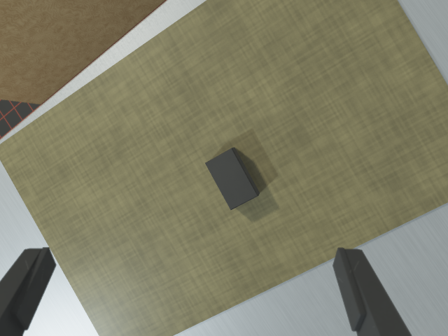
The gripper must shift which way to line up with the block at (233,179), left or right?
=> Right.
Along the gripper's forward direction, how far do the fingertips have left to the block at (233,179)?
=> 18.2 centimeters.
